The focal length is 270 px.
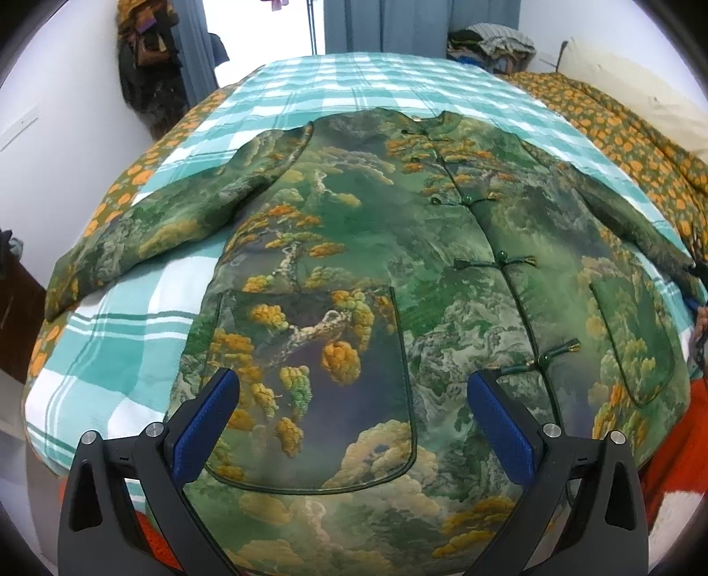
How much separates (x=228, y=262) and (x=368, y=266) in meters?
0.12

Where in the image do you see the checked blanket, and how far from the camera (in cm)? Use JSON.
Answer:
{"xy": [133, 355], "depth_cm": 19.9}

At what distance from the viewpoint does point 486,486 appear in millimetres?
111

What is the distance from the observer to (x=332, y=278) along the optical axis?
20.6 cm

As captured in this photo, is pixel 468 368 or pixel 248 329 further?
pixel 248 329

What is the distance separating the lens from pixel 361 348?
0.17m

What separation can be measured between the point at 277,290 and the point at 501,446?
0.18 meters

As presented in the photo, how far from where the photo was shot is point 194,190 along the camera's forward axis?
1.004ft

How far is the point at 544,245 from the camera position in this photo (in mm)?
215

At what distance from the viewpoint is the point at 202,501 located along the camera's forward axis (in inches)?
4.30

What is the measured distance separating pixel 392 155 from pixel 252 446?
355 mm

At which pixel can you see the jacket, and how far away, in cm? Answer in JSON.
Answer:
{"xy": [398, 275], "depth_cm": 20.6}

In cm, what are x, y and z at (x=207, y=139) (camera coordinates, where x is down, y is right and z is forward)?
(-32.8, -30.8, 45.0)

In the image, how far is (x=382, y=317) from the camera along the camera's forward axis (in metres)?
0.18

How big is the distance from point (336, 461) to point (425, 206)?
0.24 meters

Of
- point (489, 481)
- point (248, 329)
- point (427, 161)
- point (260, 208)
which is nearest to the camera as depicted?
point (489, 481)

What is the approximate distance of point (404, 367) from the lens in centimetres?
16.2

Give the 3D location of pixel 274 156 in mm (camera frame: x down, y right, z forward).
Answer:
(-184, -105, 321)

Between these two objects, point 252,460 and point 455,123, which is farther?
point 455,123
